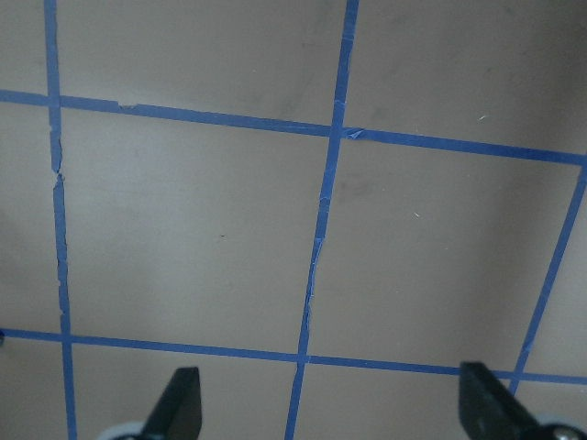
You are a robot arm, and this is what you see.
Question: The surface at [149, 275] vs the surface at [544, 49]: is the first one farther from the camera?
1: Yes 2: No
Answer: 1

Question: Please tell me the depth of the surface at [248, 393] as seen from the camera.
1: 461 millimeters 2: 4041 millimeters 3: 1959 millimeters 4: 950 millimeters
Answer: 1

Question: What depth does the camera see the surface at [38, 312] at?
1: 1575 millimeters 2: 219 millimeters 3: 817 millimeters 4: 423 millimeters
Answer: 4

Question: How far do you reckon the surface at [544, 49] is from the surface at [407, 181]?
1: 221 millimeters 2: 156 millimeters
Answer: 2

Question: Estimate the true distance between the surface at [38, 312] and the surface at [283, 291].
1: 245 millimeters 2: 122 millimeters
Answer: 1

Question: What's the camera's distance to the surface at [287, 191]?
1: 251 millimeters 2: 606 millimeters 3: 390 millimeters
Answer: 3

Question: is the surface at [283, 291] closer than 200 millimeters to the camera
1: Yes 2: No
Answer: 2

